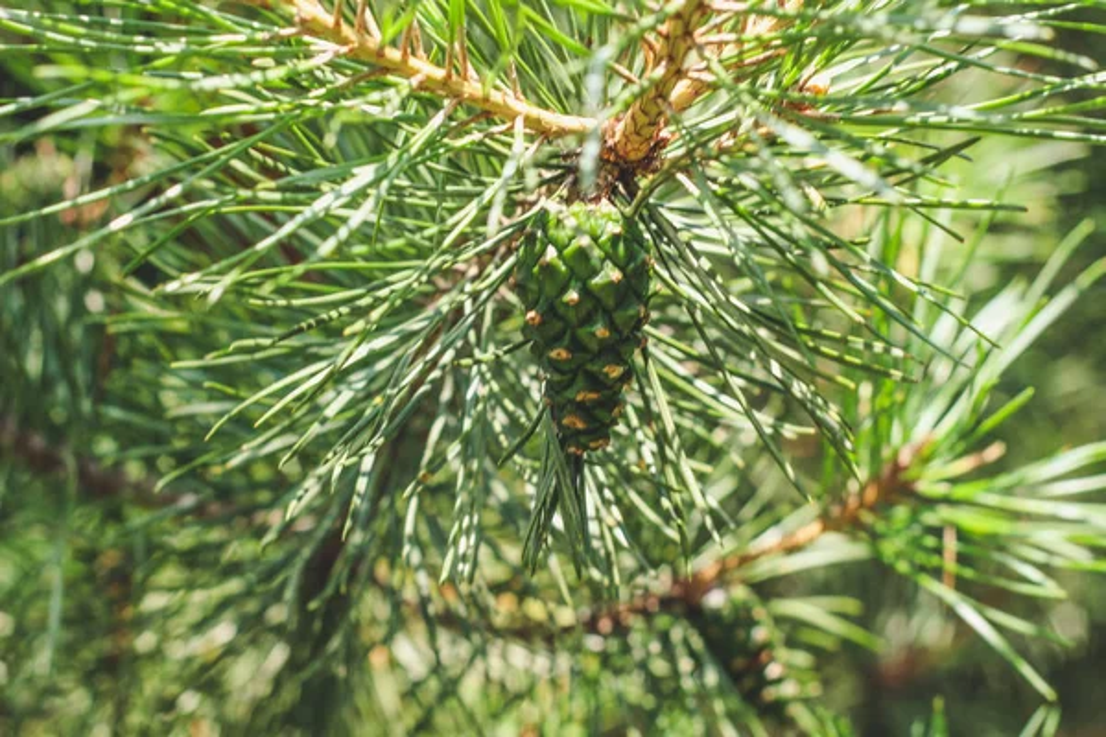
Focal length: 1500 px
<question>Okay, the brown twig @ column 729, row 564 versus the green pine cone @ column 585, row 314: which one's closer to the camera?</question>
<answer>The green pine cone.</answer>
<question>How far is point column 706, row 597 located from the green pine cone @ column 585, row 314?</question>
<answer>Roughly 13.2 centimetres.</answer>
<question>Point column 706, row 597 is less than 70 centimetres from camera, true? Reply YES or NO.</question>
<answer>YES.</answer>
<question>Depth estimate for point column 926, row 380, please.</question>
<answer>Roughly 34.6 centimetres.</answer>
